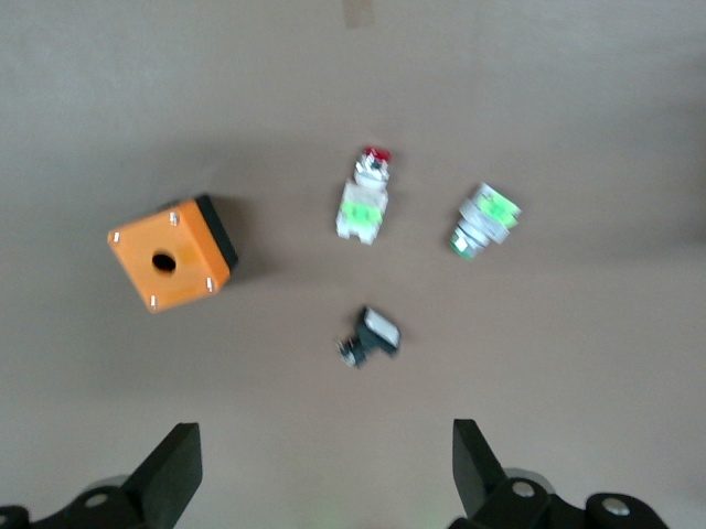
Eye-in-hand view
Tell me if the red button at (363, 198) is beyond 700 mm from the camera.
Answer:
no
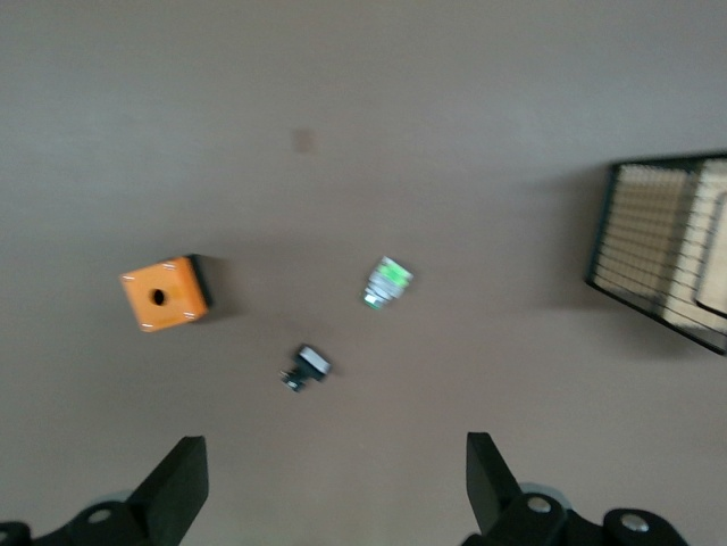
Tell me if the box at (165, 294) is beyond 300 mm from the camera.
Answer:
yes
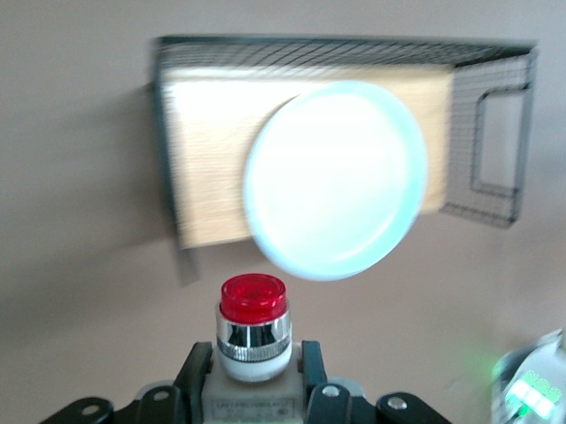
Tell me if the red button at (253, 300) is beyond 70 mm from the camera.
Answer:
yes
